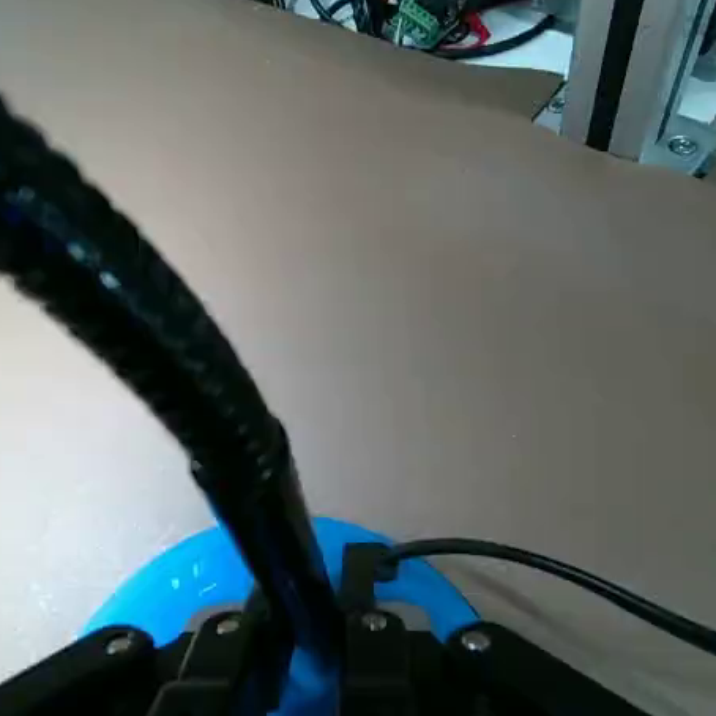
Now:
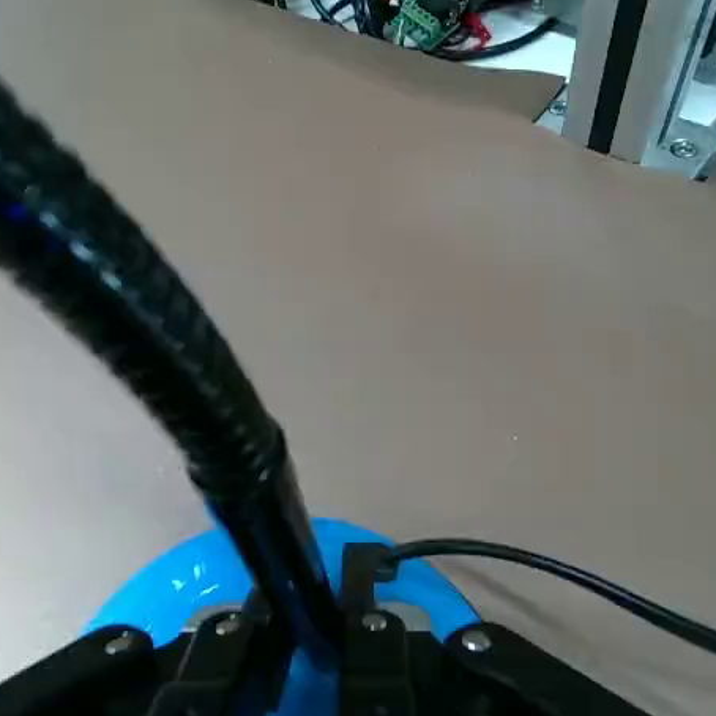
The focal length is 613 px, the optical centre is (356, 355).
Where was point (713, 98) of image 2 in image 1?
[712, 95]
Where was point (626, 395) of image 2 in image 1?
[626, 393]
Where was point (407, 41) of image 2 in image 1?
[406, 40]
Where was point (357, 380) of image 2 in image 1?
[356, 380]
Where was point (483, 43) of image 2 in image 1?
[482, 41]
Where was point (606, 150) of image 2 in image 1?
[604, 148]
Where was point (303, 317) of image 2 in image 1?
[302, 317]
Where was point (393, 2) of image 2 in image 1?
[392, 1]
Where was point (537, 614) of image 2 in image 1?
[536, 613]
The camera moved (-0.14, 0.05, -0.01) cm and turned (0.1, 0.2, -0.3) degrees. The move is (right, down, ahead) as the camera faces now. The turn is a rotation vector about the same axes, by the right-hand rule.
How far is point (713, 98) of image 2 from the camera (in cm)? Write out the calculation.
Match in image 1: (712, 95)
Lens distortion: small
Without the rotation = (712, 95) rotated by (-0.1, -0.2, 0.3) degrees = (710, 99)
Disparity in x = 710 - 713 = -3 px, too small to triangulate
Estimated depth ≈ 30.0 cm
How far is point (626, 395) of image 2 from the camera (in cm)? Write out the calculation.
Match in image 1: (626, 393)
Lens distortion: small
Without the rotation = (626, 393) rotated by (-0.1, -0.2, 0.3) degrees = (623, 395)
Disparity in x = 623 - 626 = -3 px, too small to triangulate
Estimated depth ≈ 21.1 cm
